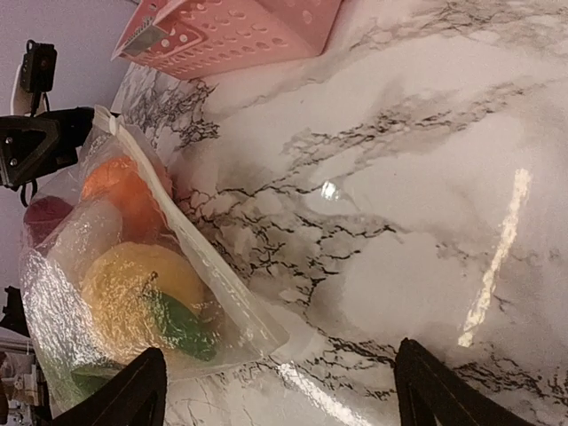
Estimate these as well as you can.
Input: Which way, left or right, should the robot turn its wrist to bring the bag at (122, 279) to the middle of the picture?
A: left B: right
Output: A: left
Input: If the bag at (122, 279) were slid sideways to the nearer side edge of the photo, which edge would it reach, right or left?
A: left B: right
Output: A: left
